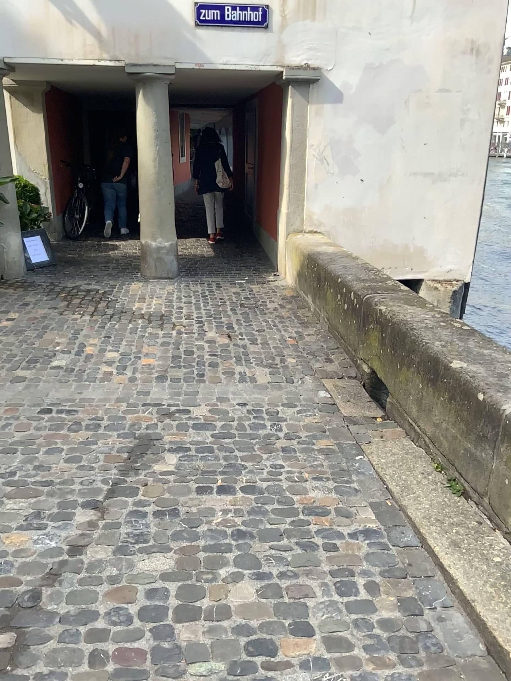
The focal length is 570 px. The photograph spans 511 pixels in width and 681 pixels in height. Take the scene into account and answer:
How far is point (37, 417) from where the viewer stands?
10.9 feet

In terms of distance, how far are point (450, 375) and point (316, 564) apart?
1.11m

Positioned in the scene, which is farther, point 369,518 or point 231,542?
point 369,518

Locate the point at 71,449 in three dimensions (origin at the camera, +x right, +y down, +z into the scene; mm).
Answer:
(-962, 614, 2992)

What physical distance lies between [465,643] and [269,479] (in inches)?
46.4

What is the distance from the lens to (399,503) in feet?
8.70

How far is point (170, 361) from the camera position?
419 cm

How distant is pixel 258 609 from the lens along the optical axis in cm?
201

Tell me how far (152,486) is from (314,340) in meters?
2.49

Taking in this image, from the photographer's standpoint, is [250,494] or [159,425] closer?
[250,494]

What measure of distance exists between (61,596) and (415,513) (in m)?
1.51

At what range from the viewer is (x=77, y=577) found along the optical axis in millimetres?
2113

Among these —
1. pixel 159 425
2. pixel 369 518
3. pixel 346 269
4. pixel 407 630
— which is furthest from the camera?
pixel 346 269

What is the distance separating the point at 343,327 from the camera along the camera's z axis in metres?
4.61

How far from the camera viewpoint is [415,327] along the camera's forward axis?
330cm

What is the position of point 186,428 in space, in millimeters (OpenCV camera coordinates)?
(-394, 551, 3283)

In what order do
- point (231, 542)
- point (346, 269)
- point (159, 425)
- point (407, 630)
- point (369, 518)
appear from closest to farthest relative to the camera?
point (407, 630) → point (231, 542) → point (369, 518) → point (159, 425) → point (346, 269)

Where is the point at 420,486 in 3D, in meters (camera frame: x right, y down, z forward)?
(0.81, 0.75, 2.78)

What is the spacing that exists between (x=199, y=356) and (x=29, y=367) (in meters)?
1.22

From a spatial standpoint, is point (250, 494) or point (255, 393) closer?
point (250, 494)

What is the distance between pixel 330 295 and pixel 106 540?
3.05m

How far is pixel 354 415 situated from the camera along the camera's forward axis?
358 cm

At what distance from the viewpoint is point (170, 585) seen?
2.10 m
